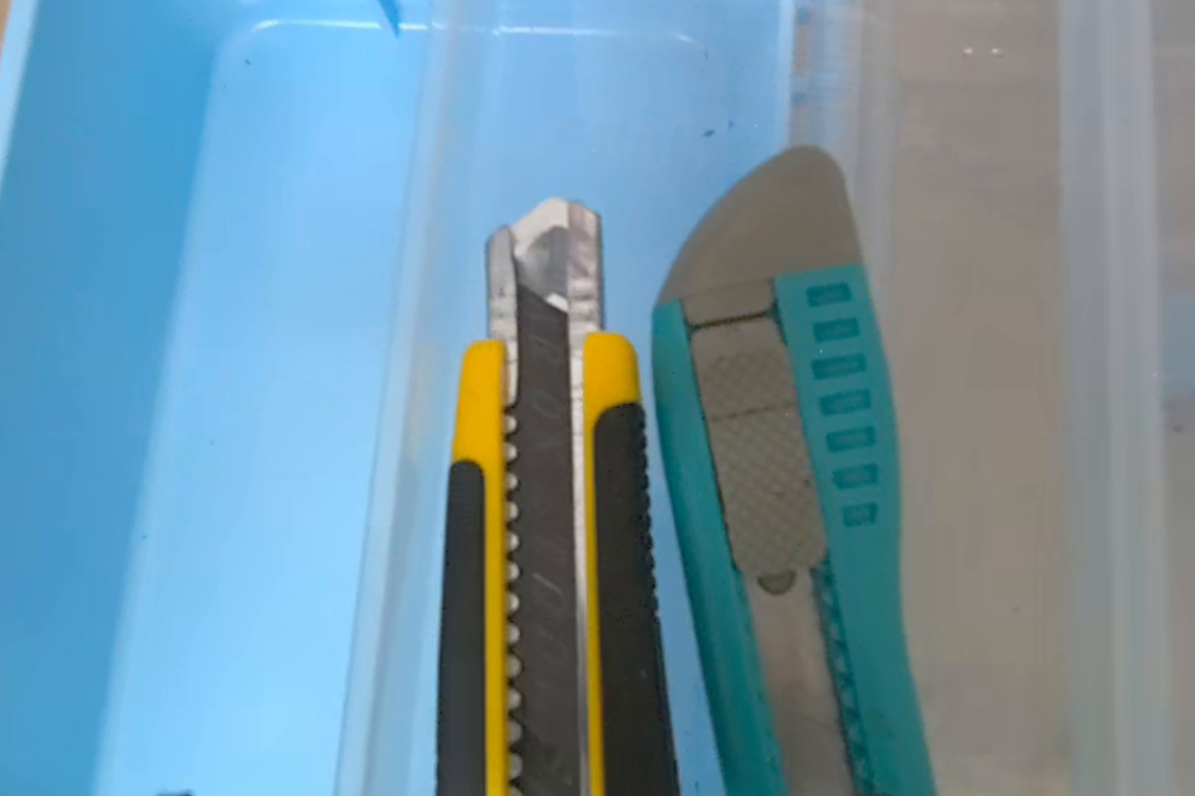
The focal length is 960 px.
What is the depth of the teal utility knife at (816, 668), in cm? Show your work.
Actual span ≈ 2.8 cm
Opposite edges: (707, 687), (907, 654)
Span in the image = √((907 - 707)² + (687 - 654)²) = 203 px
Depth = focal length × actual span / span in the image = 960 × 2.8 / 203 = 13.2 cm
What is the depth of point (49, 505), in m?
0.208
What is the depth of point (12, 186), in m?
0.189
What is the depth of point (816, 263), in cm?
14.4
